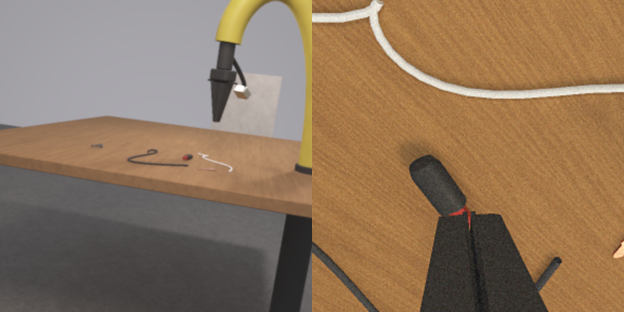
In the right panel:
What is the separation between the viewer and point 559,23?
0.213m

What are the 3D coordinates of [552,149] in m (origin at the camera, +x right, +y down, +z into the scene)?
(0.046, -0.003, 0.260)

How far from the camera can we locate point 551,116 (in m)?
0.245

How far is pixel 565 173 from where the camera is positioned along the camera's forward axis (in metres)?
0.271

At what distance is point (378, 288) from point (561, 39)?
0.728ft

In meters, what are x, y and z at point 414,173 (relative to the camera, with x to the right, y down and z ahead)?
(-0.029, 0.010, 0.250)

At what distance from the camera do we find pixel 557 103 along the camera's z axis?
24.0cm

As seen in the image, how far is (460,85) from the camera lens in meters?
0.229

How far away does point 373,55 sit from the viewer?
0.711 ft

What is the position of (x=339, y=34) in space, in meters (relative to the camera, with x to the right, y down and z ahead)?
(-0.060, -0.057, 0.209)

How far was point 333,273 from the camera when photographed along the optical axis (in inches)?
12.42

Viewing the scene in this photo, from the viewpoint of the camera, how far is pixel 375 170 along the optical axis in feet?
0.863

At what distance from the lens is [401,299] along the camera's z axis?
1.138 feet
